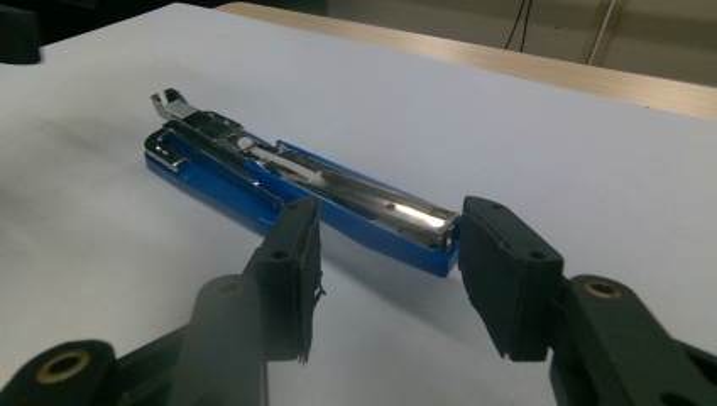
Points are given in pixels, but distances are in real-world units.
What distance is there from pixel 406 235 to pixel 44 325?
0.165 m

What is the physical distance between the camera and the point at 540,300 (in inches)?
2.76

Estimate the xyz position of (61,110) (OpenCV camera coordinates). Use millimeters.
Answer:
(-253, -78, 312)

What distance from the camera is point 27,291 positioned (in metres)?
0.176

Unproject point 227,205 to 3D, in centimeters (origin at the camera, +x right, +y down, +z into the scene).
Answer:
(-7.1, 0.2, 19.9)

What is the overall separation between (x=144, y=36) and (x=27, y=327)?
0.395 meters

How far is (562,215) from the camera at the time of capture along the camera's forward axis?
0.188 m

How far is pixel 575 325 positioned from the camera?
0.204 feet

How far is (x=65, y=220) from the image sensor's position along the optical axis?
211 mm

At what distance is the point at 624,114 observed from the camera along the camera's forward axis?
0.826 feet

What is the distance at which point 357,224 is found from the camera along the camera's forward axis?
0.155 m

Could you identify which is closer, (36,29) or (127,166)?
(36,29)

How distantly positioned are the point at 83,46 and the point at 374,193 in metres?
0.465

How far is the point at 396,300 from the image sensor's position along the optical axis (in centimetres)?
16.0

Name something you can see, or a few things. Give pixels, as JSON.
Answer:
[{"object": "blue stapler", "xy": [305, 192]}]

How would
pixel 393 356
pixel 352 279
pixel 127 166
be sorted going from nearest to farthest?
pixel 393 356, pixel 352 279, pixel 127 166

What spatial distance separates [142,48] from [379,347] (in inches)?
16.96

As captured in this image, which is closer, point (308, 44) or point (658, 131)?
point (658, 131)
